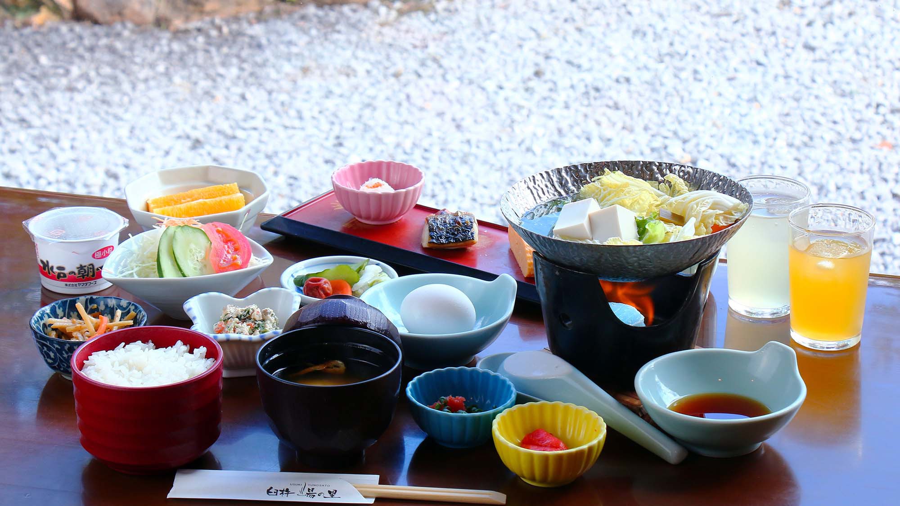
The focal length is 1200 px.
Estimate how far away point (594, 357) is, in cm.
95.6
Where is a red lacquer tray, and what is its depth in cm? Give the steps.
Pixel: (401, 240)
Opposite edges: (266, 221), (533, 278)
Apparent size = √((533 − 266)² + (278 − 221)²) = 273 px
True size ≈ 28.5 cm
Distance = focal length × true size ÷ apparent size = 1200 × 28.5 ÷ 273 = 125.3 cm
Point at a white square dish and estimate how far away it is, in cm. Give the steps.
Pixel: (177, 286)
Opposite edges: (103, 277), (269, 265)
Apparent size = √((269 − 103)² + (277 − 265)²) = 166 px
True size ≈ 14.8 cm
Distance = focal length × true size ÷ apparent size = 1200 × 14.8 ÷ 166 = 107.0 cm
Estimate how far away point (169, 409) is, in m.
0.855
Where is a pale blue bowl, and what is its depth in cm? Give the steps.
Pixel: (722, 377)
Opposite edges: (641, 399), (805, 390)
Apparent size = √((805 − 641)² + (399 − 390)²) = 164 px
True size ≈ 12.5 cm
Distance = focal length × true size ÷ apparent size = 1200 × 12.5 ÷ 164 = 91.5 cm
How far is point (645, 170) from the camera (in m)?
1.033
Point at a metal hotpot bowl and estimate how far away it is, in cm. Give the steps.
Pixel: (619, 254)
Opposite edges: (504, 214), (740, 227)
Apparent size = √((740 − 504)² + (227 − 214)²) = 236 px
True size ≈ 18.1 cm
Distance = focal length × true size ÷ apparent size = 1200 × 18.1 ÷ 236 = 92.0 cm
